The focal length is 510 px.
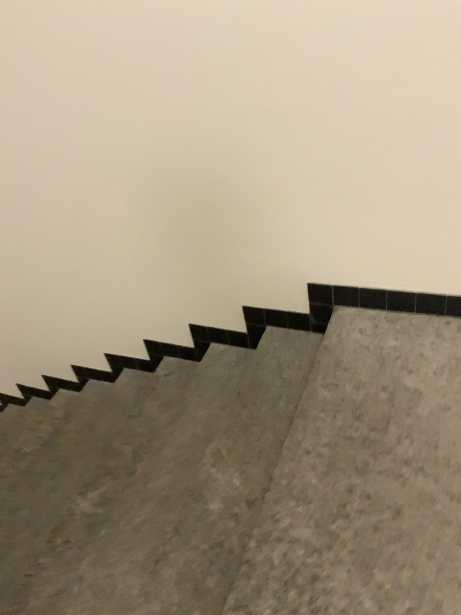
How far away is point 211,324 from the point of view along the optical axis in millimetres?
2350

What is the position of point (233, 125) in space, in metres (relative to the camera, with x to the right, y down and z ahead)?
(0.01, -0.58, 1.68)

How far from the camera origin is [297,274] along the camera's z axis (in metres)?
1.98

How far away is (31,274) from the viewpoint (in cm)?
263

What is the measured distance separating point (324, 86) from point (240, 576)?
1.37 meters

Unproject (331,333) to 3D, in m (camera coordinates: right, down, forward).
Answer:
(0.37, 0.12, 1.86)

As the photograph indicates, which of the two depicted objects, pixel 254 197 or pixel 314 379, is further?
pixel 254 197

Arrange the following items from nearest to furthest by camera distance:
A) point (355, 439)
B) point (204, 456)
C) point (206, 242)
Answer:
1. point (355, 439)
2. point (204, 456)
3. point (206, 242)

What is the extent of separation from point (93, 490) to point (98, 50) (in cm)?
165

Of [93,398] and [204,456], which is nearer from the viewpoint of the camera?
[204,456]

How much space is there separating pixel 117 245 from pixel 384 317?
1.16m

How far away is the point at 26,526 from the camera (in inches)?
86.1

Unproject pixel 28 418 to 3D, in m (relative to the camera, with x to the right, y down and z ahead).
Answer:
(-1.26, 0.73, 3.22)

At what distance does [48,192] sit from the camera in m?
2.21

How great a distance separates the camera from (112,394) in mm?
2787

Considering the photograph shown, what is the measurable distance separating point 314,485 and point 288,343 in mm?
711

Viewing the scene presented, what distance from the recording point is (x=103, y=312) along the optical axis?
261 cm

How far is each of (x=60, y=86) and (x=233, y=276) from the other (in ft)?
3.12

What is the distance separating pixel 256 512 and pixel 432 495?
47 centimetres

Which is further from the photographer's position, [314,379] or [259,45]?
[314,379]

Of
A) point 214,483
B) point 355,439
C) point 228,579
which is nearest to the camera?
point 228,579

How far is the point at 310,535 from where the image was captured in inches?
51.3

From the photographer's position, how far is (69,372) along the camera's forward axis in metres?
3.10
